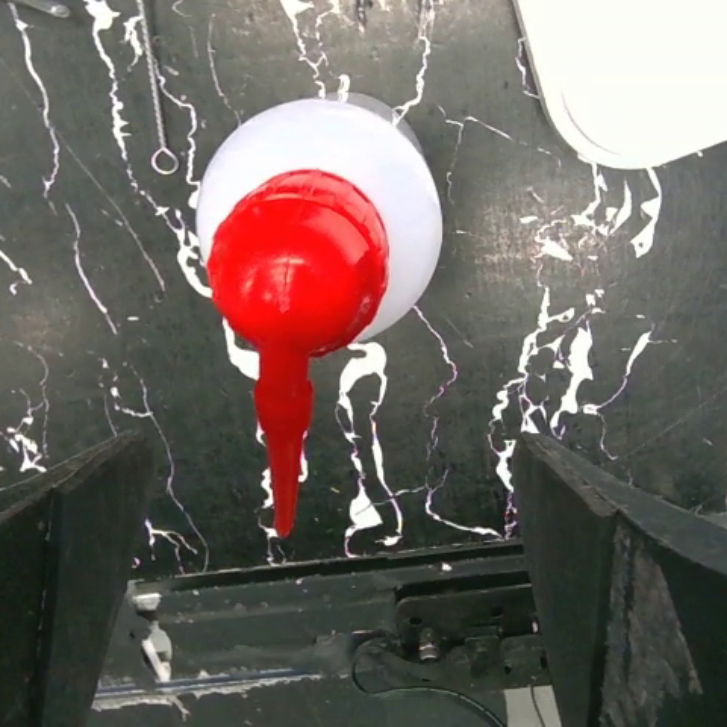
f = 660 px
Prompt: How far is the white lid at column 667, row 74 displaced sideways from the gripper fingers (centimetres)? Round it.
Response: For the fingers to line up with the white lid at column 667, row 74, the hand should shift 11 cm to the right.

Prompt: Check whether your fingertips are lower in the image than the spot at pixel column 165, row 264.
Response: Yes.

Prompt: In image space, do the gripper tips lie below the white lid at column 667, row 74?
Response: Yes.

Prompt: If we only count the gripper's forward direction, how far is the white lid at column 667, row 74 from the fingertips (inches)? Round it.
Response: Looking down the gripper's axis, the fingertips are behind the white lid at column 667, row 74 by 5 in.

